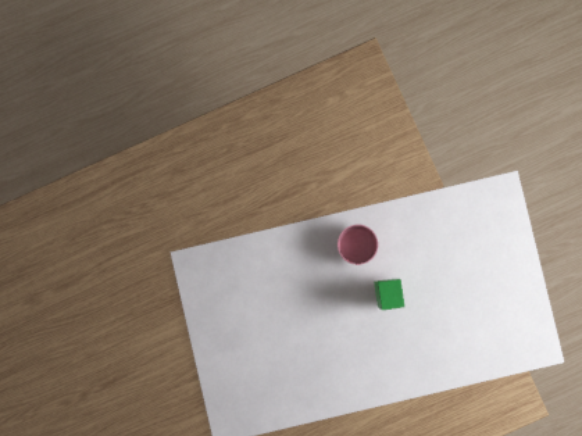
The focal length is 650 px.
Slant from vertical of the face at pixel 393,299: 90 degrees
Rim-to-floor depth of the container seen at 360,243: 1.9 inches
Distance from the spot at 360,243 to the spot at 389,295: 5.1 inches
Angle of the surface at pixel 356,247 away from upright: 90 degrees
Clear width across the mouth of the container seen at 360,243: 2.4 inches
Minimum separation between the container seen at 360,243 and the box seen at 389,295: 1.3 inches
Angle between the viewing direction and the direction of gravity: 6 degrees
